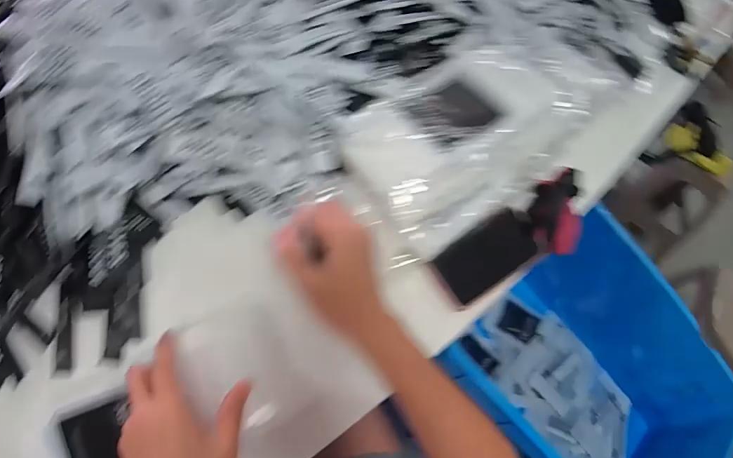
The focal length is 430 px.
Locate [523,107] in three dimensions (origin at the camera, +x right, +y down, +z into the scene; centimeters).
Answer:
(17.6, -13.9, 45.1)

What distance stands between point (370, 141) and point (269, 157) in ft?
0.342

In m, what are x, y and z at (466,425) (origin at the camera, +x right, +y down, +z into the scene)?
(0.083, 0.159, 0.320)

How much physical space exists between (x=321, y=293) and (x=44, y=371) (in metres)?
0.315

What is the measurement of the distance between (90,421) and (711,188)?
5.631ft

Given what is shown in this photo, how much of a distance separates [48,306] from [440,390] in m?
0.403

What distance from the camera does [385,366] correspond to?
311mm

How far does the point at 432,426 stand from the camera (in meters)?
0.318

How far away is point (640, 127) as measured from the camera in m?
0.681

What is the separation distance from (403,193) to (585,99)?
31.6 centimetres

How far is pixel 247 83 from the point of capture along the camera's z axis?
16.92 inches

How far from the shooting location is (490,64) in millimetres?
486

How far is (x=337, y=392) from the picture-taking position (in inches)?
14.90

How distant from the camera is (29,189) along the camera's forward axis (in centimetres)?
33.7

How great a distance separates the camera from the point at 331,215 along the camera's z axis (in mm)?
310

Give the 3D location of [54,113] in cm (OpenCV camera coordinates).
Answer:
(-32.3, -12.9, 35.3)

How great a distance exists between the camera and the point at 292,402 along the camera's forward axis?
1.168 feet

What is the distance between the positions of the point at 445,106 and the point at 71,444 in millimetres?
495
